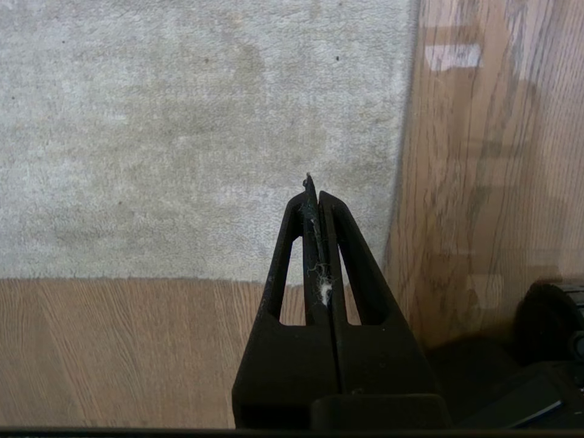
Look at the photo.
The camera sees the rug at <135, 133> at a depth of 45.0 cm.
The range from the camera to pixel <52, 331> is 57.6 cm.
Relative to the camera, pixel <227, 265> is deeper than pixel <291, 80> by 8.5 cm.
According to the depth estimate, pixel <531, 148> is 46.6 cm from the camera.
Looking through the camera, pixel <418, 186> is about 48.7 cm away.
